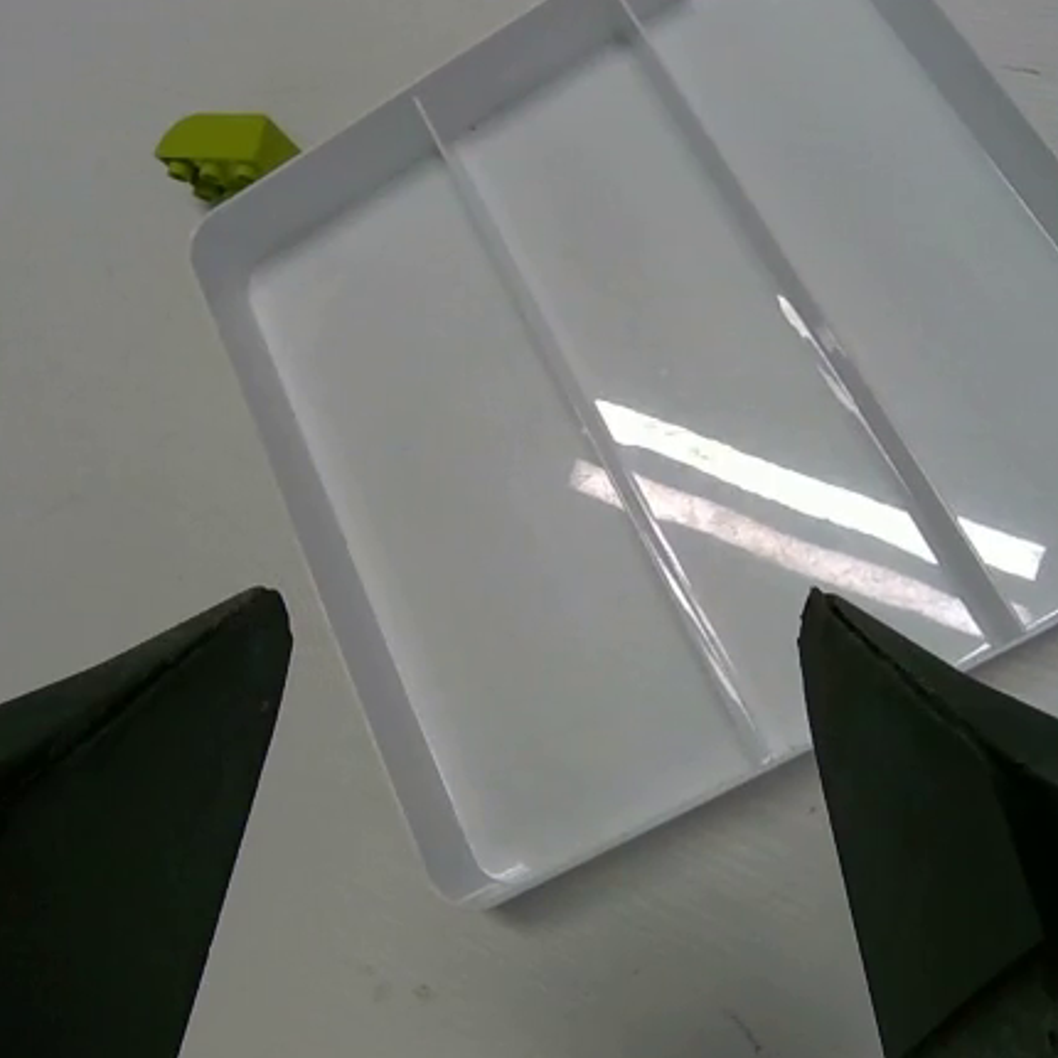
1. Could you check if the white tray @ (707,303) is to the left or right of the lime green lego @ (215,151) in this image?
A. left
B. right
B
2. Compared with 6.6 cm, is the lime green lego @ (215,151) wider?
A. No
B. Yes
A
